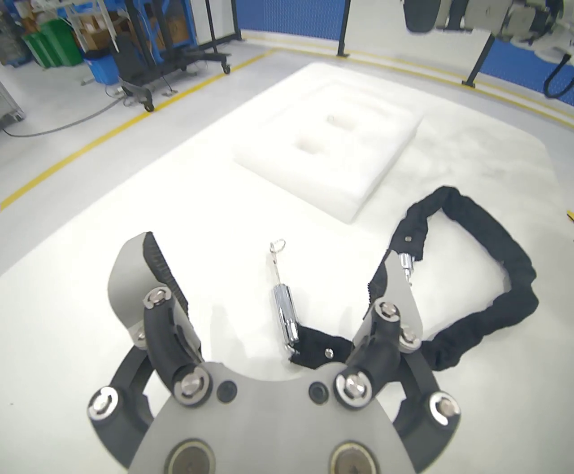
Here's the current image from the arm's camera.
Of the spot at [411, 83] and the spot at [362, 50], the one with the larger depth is the spot at [362, 50].
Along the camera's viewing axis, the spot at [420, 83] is 2.08 m out.
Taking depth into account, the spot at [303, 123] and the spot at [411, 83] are 2.61 m apart.
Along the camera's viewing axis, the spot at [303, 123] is 0.34 m out.
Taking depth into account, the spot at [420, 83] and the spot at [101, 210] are 2.96 m apart.
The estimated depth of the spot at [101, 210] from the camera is 0.27 m.
